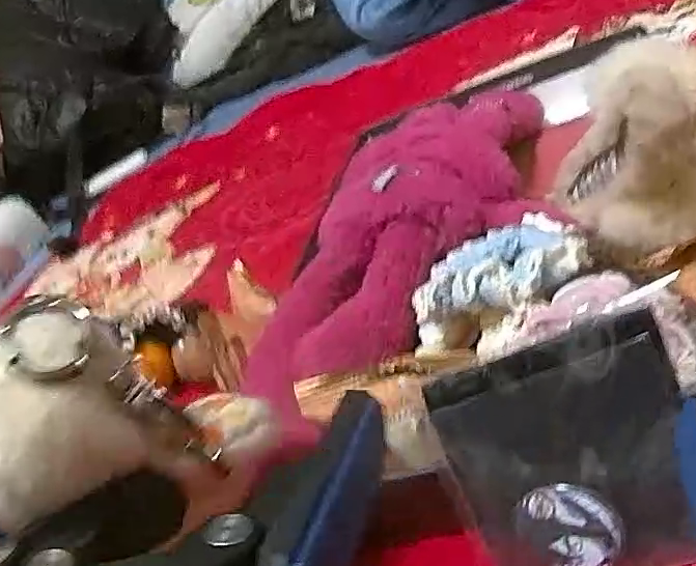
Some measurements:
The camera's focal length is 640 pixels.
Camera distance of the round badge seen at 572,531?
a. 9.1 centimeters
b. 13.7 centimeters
b
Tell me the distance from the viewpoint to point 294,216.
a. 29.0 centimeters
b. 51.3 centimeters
b
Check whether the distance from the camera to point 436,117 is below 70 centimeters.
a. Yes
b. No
a
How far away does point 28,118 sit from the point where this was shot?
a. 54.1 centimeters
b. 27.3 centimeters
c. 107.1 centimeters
c
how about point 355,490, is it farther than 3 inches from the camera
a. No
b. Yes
b
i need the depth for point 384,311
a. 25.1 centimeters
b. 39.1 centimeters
a
